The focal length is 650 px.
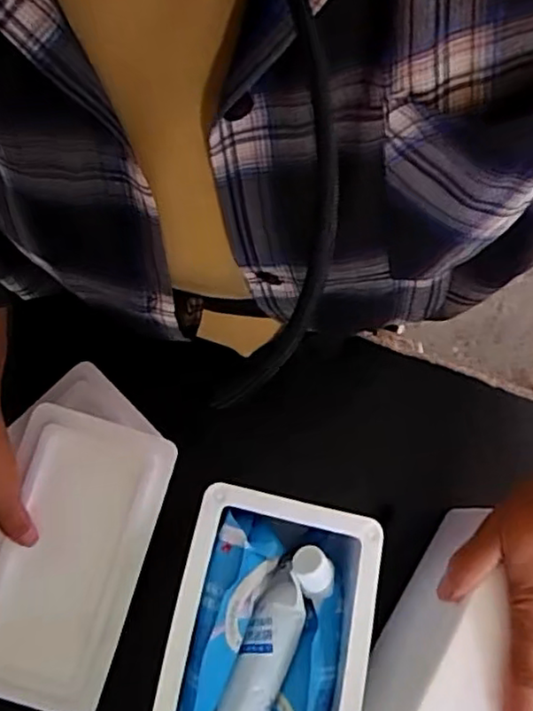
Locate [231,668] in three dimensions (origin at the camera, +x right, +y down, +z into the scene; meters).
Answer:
(-0.024, 0.205, 0.443)

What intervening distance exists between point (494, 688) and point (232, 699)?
0.544 ft

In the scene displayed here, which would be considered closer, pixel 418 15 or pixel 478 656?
pixel 418 15

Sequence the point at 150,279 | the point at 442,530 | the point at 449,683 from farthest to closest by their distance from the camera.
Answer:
1. the point at 442,530
2. the point at 449,683
3. the point at 150,279

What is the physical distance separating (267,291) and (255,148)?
0.091 m

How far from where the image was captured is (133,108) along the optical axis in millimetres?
237

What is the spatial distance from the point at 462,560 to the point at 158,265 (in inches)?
11.14

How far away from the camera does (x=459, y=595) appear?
438 mm

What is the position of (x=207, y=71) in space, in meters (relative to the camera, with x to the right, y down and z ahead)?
(-0.021, -0.100, 0.220)

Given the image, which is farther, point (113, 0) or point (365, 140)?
point (365, 140)

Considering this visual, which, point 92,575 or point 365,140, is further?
point 92,575

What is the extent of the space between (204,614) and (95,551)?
0.133 meters

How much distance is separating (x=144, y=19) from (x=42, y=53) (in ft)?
0.118

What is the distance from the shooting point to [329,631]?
1.523 ft

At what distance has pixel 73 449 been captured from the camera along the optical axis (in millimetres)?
528

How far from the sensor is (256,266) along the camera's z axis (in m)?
0.303

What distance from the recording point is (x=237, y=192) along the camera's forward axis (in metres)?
0.266

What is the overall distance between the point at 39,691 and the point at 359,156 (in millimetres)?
472

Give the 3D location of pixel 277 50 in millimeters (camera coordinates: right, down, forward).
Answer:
(4, -98, 200)

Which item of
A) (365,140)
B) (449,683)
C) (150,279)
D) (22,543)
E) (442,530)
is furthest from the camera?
(442,530)

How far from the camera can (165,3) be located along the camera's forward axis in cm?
19.9

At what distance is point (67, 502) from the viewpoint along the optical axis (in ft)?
1.735

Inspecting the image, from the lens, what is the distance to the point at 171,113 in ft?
0.773
